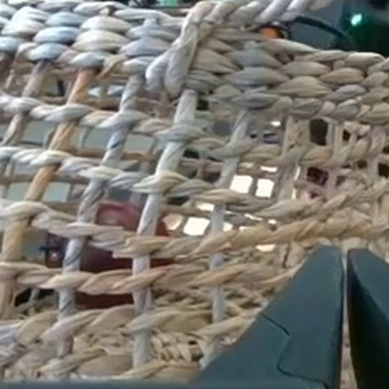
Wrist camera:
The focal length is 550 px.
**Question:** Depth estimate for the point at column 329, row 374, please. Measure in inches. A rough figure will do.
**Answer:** 2

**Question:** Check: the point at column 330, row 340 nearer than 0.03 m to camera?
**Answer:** No

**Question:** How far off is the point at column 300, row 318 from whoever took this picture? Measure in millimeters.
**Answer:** 72

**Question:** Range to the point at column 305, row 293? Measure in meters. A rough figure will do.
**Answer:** 0.08

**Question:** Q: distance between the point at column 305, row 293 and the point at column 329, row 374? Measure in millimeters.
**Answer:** 22

